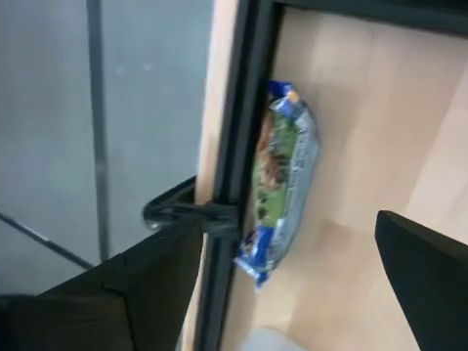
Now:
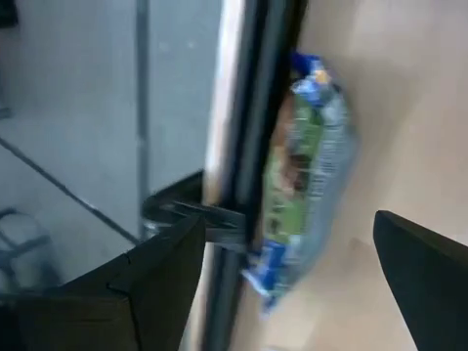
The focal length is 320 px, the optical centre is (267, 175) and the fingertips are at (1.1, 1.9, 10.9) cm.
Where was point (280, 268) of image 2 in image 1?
[269, 248]
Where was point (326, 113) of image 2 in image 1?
[298, 123]
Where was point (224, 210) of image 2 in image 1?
[218, 206]
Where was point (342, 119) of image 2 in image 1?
[309, 127]
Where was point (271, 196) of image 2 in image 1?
[257, 191]
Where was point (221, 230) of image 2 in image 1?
[216, 222]
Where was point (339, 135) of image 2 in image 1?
[308, 139]
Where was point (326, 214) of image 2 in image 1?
[302, 200]
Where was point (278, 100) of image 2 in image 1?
[260, 116]
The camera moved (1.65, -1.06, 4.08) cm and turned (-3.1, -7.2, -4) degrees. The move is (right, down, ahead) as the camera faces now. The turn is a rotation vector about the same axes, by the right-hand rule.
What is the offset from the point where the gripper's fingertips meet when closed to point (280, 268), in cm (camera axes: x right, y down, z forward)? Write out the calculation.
Same point in image 1: (269, 248)
Lens distortion: small
With the camera's turn undone = (269, 248) rotated by (3.1, 7.2, 4) degrees = (305, 232)
Disparity in y = 232 - 268 = -36 px
Pixels from centre = 232 - 175 = 57 px
Depth = (focal length * move down - pixels from centre * move ahead) / disparity = (320 * (-1.06) - 57 * 4.08) / (-36) = (-339.2 - 232.56) / (-36) = -571.76 / (-36) = 15.9 cm
Right of the camera = (x - centre x) * depth / focal length = (280 - 267) * 15.9 / 320 = 0.6 cm
Down from the camera = (y - centre y) * depth / focal length = (268 - 175) * 15.9 / 320 = 4.6 cm
From the fingertips = (right, down, depth) - fingertips = (0.6, 4.6, 15.9) - (1.1, 1.9, 10.9) = (-0.5, 2.7, 5.0) cm
Is that point where the fingertips would close? no
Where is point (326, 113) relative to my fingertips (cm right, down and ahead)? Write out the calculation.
Same point in image 1: (298, 123)
Lens distortion: small
With the camera's turn undone = (298, 123) rotated by (3.1, 7.2, 4) degrees = (344, 108)
Disparity in x = 344 - 326 = 18 px
Pixels from centre = 344 - 267 = 77 px
Depth = (focal length * move right - pixels from centre * move ahead) / disparity = (320 * 1.65 - 77 * 4.08) / 18 = (528 - 314.16) / 18 = 213.84 / 18 = 11.9 cm
Right of the camera = (x - centre x) * depth / focal length = (326 - 267) * 11.9 / 320 = 2.2 cm
Down from the camera = (y - centre y) * depth / focal length = (113 - 175) * 11.9 / 320 = -2.3 cm
From the fingertips = (right, down, depth) - fingertips = (2.2, -2.3, 11.9) - (1.1, 1.9, 10.9) = (1.1, -4.2, 1.0) cm
Is that point where the fingertips would close? no
